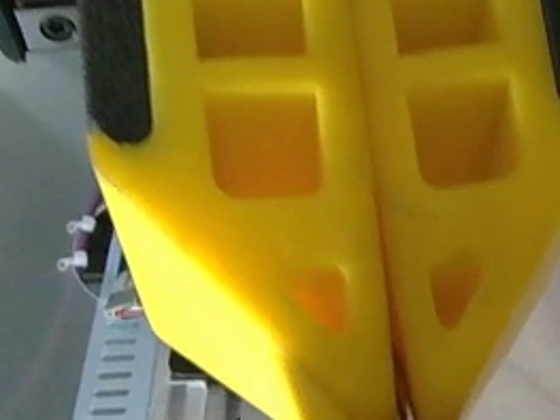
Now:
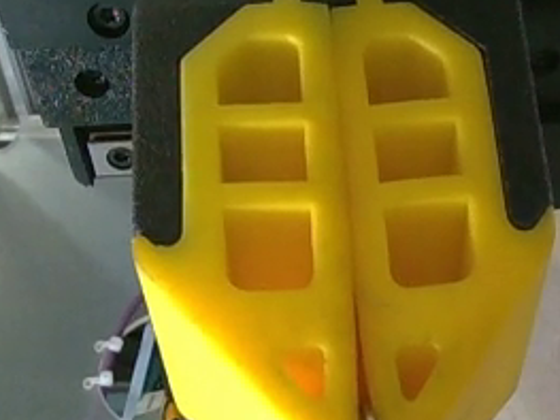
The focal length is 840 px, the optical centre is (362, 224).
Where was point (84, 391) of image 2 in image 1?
[58, 271]
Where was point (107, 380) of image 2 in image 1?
[82, 261]
